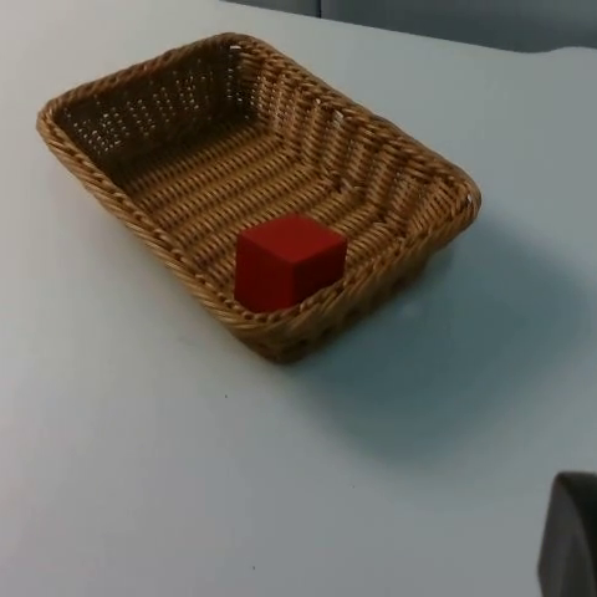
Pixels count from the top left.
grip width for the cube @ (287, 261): 7 centimeters
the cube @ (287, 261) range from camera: 44 centimeters
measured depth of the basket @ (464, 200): 49 centimeters
